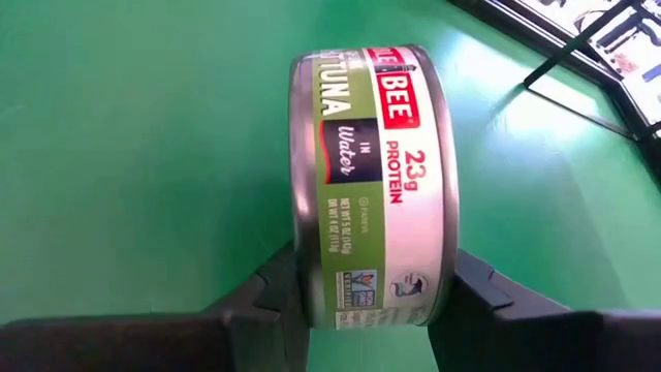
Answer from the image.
the green-and-white tuna can at pixel (372, 176) vertical alignment error from the gripper axis, hand camera - 0.03 m up.
